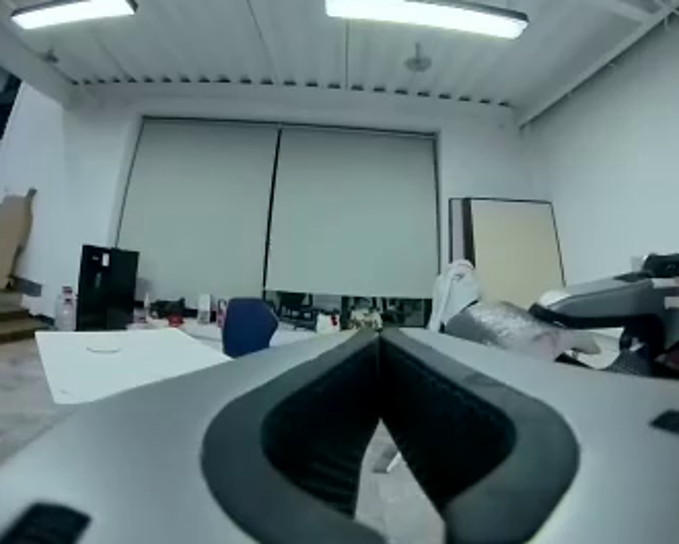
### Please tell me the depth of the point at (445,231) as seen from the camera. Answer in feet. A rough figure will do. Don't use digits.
Eleven feet.

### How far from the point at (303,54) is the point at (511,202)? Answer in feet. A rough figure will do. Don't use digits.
Eight feet.

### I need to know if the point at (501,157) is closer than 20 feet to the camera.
Yes.

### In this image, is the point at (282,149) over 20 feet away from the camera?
No.

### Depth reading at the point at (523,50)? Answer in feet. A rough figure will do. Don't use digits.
Six feet.

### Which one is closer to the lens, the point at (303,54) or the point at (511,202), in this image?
The point at (303,54).

